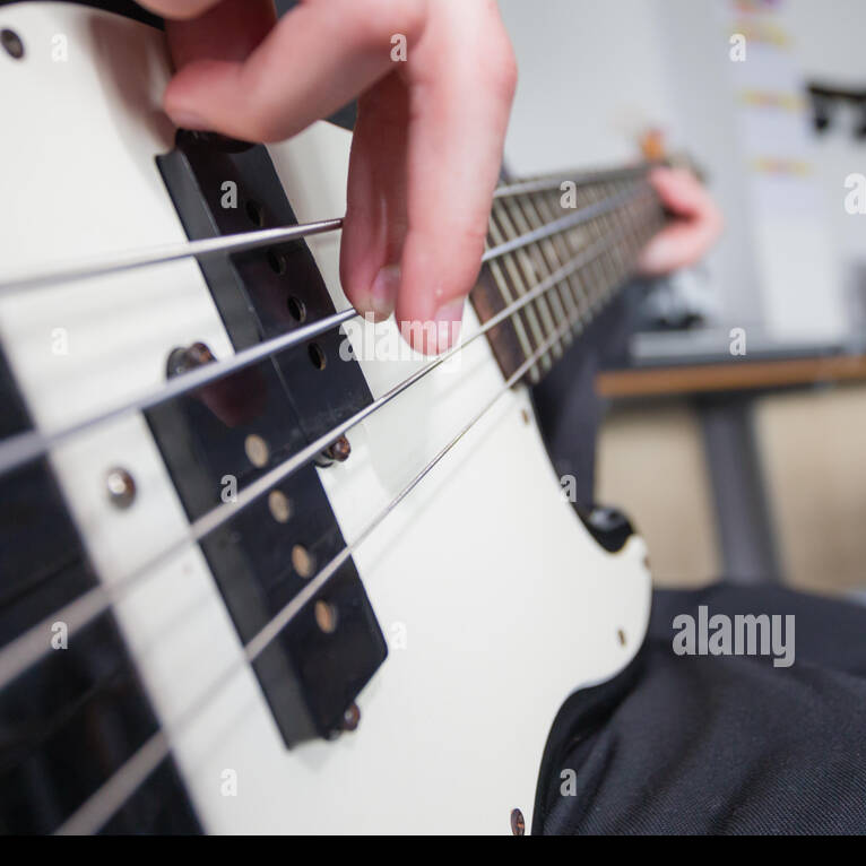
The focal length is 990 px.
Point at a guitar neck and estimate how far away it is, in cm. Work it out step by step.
Position in the image: (561, 260)
Edges: (493, 354), (637, 163)
Size in pixels = sqrt((637 - 493)^2 + (354 - 163)^2) = 239 px
Actual size ≈ 18.6 cm
Depth = focal length * actual size / size in pixels = 990 * 18.6 / 239 = 77.0 cm
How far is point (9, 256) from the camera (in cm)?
30.4
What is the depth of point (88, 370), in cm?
30.8
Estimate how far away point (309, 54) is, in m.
0.332
